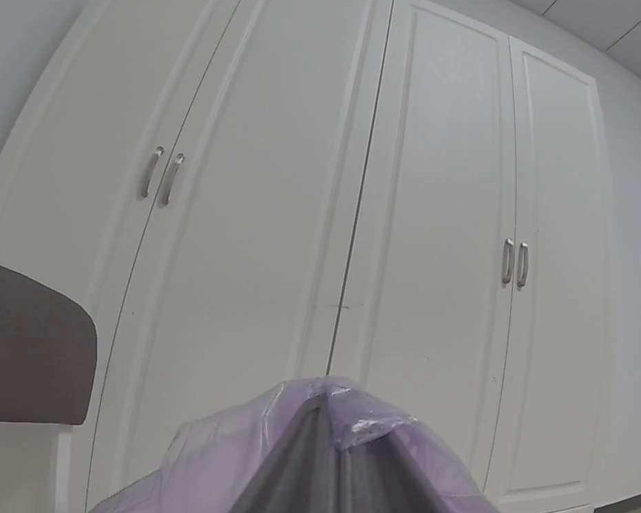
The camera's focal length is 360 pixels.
Input: Estimate how far from the lens the point at (448, 237) is.
Output: 75.5 centimeters
Input: Distance of the point at (485, 289) from the lens?
Output: 75.2 centimeters
Input: In this picture, how far from the camera is the point at (35, 404)?
Output: 41.6 centimeters
Input: Can you measure the point at (547, 72) to the point at (268, 348)?
Output: 114.9 centimeters
